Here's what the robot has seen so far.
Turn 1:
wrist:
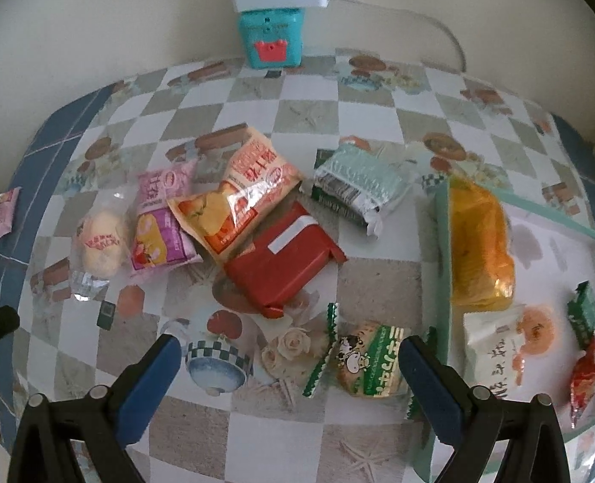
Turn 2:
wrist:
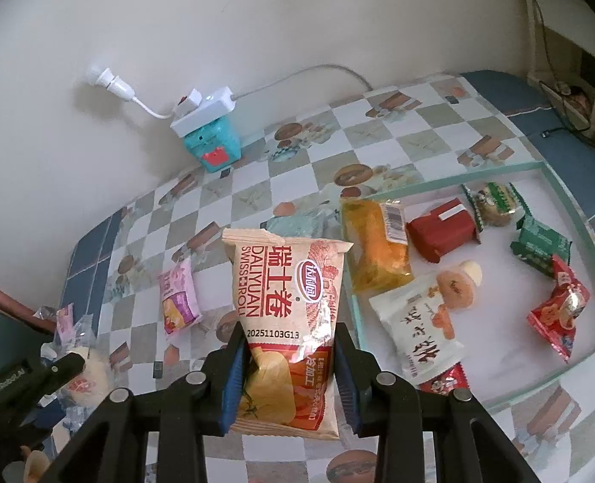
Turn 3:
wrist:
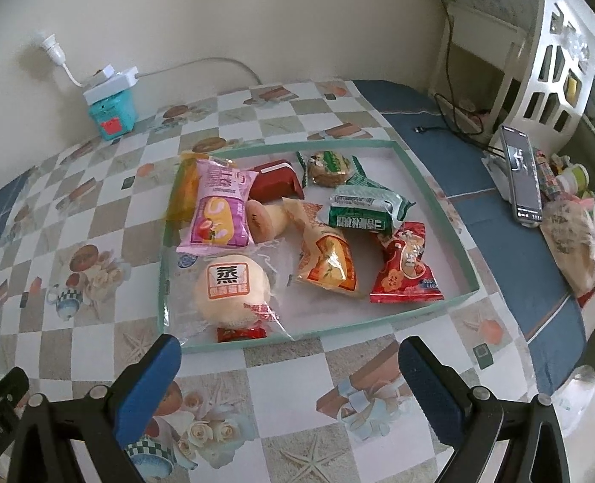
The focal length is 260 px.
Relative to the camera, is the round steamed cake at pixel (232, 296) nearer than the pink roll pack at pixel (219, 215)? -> Yes.
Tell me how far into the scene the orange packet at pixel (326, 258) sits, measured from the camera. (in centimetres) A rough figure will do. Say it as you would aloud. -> Twenty-one centimetres.
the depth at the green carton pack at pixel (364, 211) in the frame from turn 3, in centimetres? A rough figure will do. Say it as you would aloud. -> Twenty-one centimetres.
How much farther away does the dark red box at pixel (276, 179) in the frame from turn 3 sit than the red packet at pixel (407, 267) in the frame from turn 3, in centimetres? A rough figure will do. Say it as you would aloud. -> Seven centimetres.
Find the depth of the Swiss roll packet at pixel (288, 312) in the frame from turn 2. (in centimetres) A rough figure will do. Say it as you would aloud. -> Ten centimetres.
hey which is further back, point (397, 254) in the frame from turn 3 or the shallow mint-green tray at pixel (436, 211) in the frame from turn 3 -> The shallow mint-green tray at pixel (436, 211) in the frame from turn 3.
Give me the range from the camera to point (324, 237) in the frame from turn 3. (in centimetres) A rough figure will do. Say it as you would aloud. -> Twenty-two centimetres.
